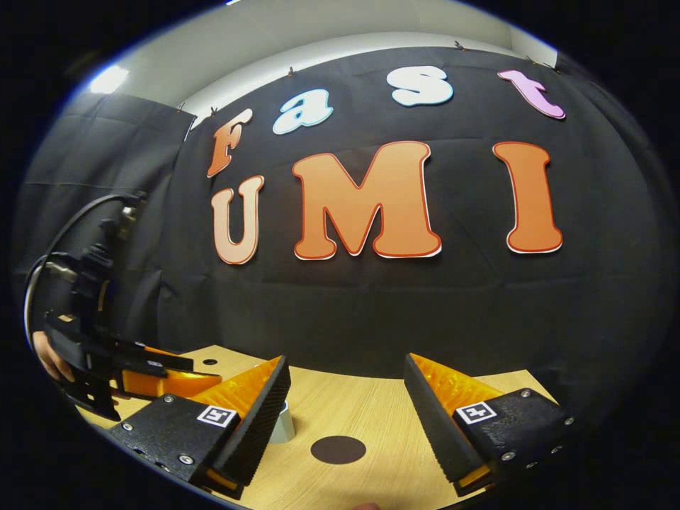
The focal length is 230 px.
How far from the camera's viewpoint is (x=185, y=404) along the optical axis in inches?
2.37

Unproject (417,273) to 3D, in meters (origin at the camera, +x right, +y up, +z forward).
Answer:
(0.170, -0.046, 0.477)

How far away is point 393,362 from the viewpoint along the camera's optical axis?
1.693 feet

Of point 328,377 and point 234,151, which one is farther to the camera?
point 234,151

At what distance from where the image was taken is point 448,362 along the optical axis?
1.506 ft

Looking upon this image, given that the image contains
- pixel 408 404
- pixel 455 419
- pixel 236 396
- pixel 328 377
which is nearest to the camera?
pixel 455 419

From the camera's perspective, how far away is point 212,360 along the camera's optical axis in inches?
24.55

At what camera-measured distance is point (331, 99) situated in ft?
1.81

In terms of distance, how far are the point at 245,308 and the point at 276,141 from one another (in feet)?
2.07

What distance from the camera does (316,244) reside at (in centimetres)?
56.9

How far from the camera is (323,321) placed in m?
0.58

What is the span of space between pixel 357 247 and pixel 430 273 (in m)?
0.18

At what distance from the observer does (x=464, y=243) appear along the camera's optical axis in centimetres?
43.0

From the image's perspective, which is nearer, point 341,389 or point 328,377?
point 341,389

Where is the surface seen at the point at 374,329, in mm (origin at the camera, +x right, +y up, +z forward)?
(84, -206, 528)

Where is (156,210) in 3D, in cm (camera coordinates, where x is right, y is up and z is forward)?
(-80.7, 22.9, 73.9)

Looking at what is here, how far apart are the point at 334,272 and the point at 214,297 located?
1.737ft

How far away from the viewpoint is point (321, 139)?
0.56m

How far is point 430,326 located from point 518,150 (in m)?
0.53

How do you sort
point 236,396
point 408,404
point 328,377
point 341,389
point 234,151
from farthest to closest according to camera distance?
1. point 234,151
2. point 328,377
3. point 341,389
4. point 408,404
5. point 236,396

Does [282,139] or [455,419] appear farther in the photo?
[282,139]

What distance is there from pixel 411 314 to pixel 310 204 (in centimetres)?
39.4

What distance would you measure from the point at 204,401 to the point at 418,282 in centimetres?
47.1
